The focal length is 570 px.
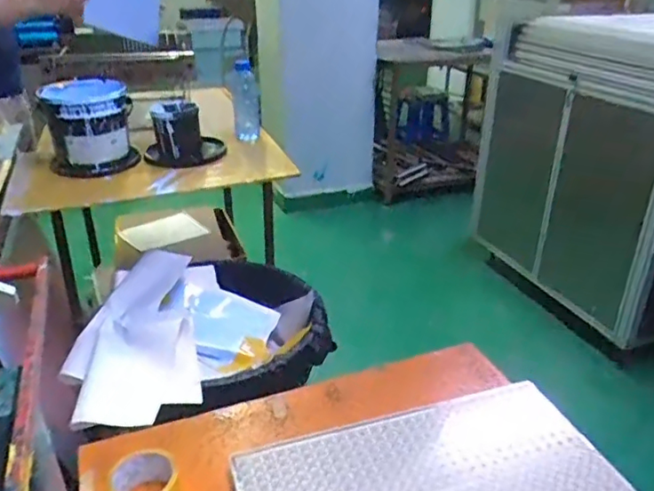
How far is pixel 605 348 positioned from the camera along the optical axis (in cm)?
202.3

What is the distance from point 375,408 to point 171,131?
0.91 m

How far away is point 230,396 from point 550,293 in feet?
4.71

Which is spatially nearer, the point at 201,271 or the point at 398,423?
the point at 398,423

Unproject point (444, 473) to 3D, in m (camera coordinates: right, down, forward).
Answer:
(0.165, 0.319, 0.803)

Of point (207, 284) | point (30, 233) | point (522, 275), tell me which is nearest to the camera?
point (207, 284)

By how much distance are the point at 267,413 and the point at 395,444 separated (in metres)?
0.22

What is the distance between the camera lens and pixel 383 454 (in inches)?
33.09

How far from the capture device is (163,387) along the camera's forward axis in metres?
1.11

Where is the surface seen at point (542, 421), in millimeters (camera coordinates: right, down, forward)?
(327, 266, 870)

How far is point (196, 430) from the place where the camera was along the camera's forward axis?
0.90 meters

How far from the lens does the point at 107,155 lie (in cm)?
141.6

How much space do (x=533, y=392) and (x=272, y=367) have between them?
20.03 inches

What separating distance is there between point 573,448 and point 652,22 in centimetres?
118.0

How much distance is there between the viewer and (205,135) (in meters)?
1.62

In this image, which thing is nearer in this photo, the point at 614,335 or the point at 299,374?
the point at 299,374

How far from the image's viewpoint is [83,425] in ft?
3.37

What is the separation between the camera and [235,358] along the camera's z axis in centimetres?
132.1

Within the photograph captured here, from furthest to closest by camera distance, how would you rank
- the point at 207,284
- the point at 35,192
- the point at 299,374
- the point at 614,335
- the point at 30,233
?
the point at 614,335, the point at 30,233, the point at 207,284, the point at 35,192, the point at 299,374

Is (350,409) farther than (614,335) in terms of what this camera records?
No

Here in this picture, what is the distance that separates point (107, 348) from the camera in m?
1.19

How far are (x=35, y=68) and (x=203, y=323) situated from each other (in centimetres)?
115.5

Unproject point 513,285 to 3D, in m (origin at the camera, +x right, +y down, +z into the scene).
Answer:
(0.751, 0.159, 2.315)
